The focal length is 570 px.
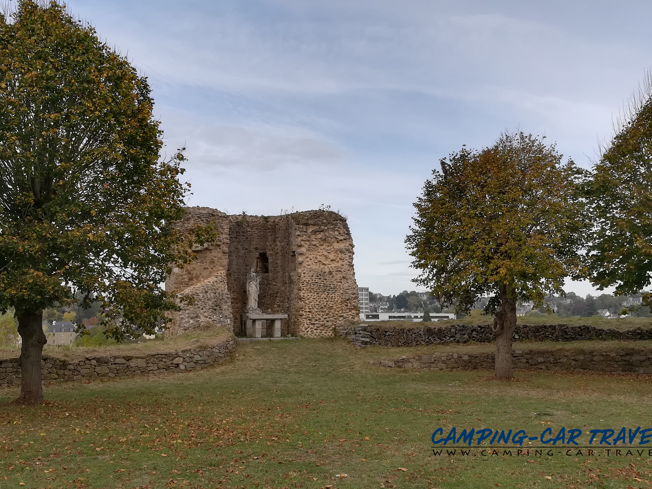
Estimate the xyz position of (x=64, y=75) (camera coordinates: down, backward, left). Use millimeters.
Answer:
(-3528, -11447, 5436)

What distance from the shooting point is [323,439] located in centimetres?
991

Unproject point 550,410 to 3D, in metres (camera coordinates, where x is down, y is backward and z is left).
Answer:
(3.63, -12.78, -4.89)

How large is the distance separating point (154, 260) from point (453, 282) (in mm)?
9334

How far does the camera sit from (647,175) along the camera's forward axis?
16.9m

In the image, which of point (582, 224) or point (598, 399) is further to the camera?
point (582, 224)

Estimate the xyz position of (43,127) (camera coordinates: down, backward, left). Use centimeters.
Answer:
(-238, -1111, 573)

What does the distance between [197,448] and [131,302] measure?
3.90m

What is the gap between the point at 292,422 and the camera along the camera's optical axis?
1143 cm

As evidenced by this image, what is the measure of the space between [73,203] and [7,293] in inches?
86.1

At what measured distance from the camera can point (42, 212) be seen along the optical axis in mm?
11570

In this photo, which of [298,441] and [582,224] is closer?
[298,441]

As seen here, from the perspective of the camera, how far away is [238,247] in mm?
31907

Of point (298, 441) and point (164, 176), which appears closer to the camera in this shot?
point (298, 441)

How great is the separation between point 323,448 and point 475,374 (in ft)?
39.3

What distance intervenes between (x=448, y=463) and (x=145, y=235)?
24.6 feet

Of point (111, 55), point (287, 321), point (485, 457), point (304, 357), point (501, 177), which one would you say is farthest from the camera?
point (287, 321)

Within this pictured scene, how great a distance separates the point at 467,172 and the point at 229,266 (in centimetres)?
1632

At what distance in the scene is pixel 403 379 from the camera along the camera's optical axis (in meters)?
18.6

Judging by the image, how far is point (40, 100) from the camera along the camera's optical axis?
36.0ft

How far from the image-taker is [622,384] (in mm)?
17937

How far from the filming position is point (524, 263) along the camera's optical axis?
1656 cm

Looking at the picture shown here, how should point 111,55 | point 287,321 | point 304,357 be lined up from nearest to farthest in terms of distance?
1. point 111,55
2. point 304,357
3. point 287,321
